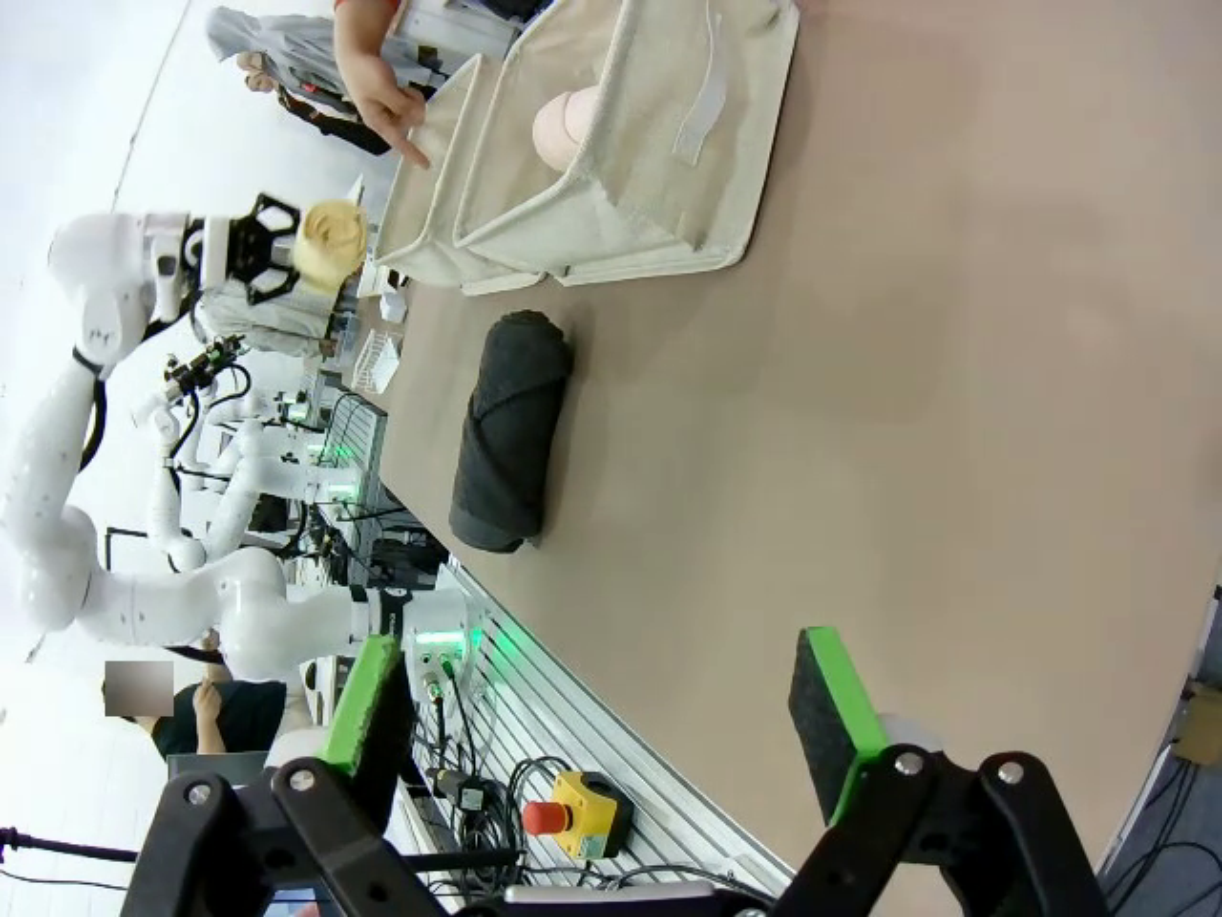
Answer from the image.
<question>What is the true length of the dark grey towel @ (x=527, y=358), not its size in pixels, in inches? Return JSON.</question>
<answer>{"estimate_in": 8.3}</answer>
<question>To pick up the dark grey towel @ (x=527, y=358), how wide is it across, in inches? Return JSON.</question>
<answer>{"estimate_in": 3.0}</answer>
